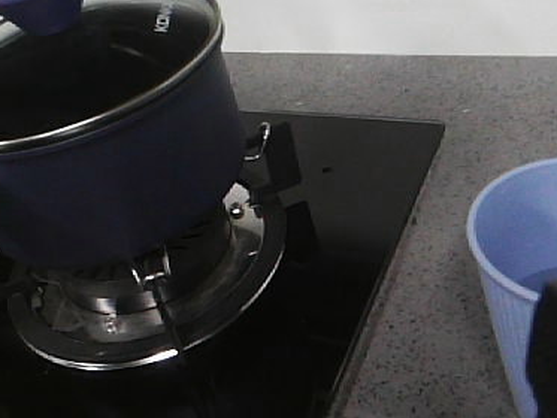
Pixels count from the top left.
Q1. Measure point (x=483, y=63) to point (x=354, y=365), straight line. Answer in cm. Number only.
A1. 29.5

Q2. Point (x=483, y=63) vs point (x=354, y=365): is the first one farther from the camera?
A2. yes

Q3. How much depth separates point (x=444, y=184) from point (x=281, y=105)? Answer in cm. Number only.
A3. 11.2

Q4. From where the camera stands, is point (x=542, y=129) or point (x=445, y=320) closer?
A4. point (x=445, y=320)

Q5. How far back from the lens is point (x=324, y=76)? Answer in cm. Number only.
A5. 60.4

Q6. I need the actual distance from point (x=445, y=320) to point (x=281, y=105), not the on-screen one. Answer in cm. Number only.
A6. 25.5

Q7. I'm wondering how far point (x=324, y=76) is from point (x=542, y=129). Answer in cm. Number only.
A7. 18.5

